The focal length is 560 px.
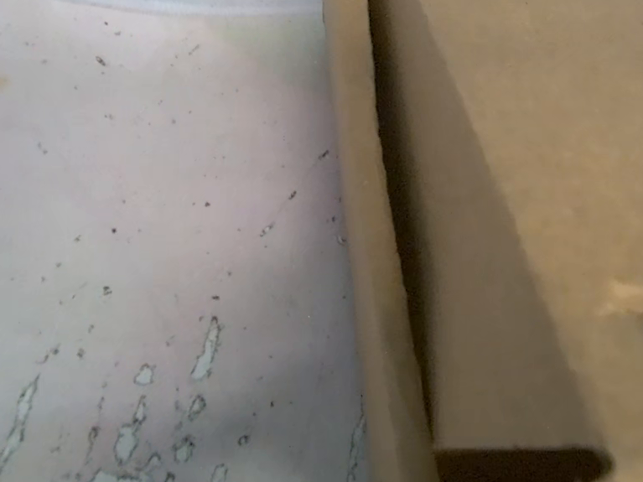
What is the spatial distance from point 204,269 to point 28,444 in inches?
2.15

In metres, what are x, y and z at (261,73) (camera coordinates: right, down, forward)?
(-0.018, -0.052, 0.193)

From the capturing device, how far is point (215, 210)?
0.174m

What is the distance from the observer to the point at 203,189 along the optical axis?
0.177 meters

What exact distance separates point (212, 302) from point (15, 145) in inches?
2.79

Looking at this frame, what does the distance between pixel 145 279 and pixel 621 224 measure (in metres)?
0.128

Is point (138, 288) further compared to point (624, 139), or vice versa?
point (138, 288)

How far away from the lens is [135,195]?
6.88 inches

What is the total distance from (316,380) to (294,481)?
24 millimetres

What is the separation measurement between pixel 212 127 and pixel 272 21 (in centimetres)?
4.5

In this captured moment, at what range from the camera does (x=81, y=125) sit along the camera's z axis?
183 mm

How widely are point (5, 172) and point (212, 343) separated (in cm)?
7.4

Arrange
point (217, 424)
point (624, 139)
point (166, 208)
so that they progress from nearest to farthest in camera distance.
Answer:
1. point (624, 139)
2. point (217, 424)
3. point (166, 208)

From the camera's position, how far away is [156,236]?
0.170m

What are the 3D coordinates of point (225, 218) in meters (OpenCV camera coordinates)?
(-0.026, -0.006, 0.173)

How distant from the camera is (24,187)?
0.572 feet

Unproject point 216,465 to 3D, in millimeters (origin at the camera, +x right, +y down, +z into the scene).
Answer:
(-24, 52, 147)

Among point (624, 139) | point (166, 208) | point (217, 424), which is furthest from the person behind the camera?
point (166, 208)

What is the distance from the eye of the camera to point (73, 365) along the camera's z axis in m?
0.157

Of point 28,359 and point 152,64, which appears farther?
point 152,64

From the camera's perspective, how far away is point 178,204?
174 mm

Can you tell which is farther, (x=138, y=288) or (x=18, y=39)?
(x=18, y=39)

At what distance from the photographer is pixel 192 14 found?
0.658ft
